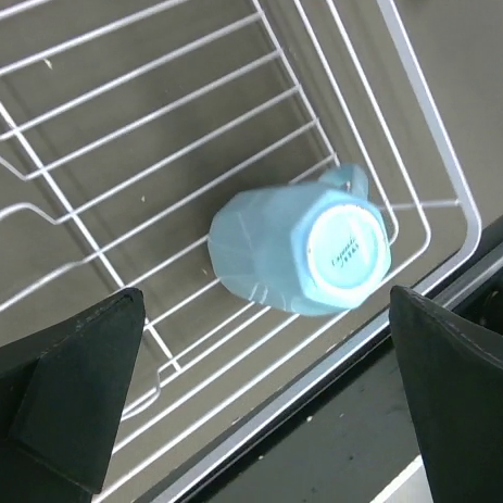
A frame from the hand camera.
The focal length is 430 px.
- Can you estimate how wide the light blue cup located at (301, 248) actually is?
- 2.8 inches.
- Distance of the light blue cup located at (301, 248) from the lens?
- 8.1 inches.
